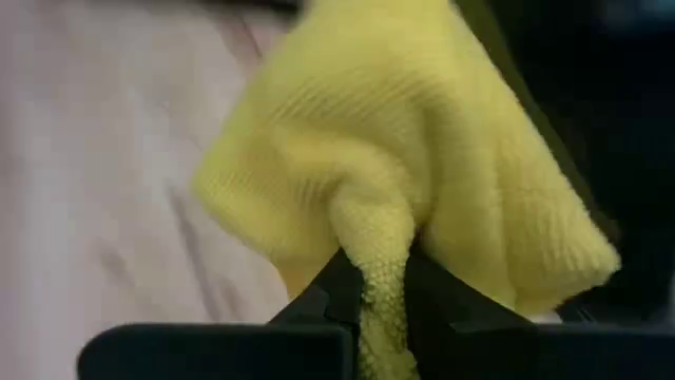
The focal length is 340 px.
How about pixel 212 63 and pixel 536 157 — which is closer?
pixel 536 157

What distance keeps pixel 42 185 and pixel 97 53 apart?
19.1 cm

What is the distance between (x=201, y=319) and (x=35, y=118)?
9.20 inches

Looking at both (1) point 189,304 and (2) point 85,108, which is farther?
(2) point 85,108

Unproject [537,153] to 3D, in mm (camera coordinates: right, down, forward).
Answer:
(52, -10, 89)

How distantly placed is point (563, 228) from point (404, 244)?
1.63 inches

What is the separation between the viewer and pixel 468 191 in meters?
0.090

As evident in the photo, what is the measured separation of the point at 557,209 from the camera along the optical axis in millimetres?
87

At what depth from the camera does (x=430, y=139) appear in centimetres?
9.0

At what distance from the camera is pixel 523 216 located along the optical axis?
90 millimetres

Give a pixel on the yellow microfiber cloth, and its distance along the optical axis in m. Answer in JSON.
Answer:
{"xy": [422, 158], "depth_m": 0.091}

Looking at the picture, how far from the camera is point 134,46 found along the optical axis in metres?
0.406

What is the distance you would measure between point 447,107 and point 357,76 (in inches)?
0.95

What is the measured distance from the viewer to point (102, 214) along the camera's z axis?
26.6 cm

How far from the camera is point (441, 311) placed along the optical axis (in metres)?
0.062

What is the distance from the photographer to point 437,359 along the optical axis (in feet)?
0.204

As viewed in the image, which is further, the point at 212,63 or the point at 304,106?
the point at 212,63

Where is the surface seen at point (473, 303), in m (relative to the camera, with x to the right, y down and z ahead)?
(0.025, 0.021, 0.064)
